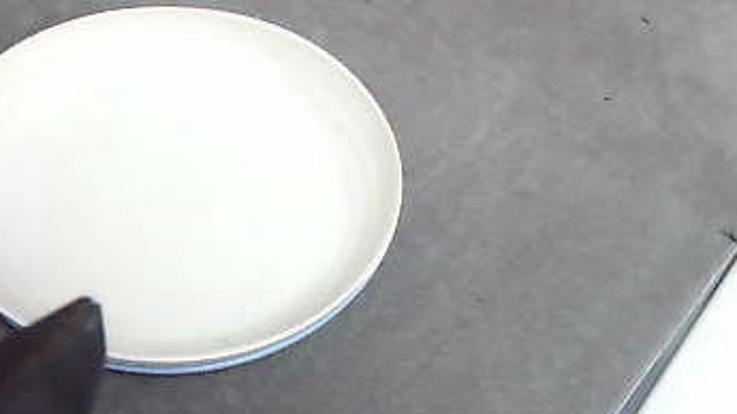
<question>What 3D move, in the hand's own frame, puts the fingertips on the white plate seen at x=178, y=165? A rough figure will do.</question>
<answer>Left: 14 centimeters, down: 13 centimeters, forward: 33 centimeters.</answer>
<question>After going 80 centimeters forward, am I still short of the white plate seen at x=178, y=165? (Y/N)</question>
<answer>N.</answer>
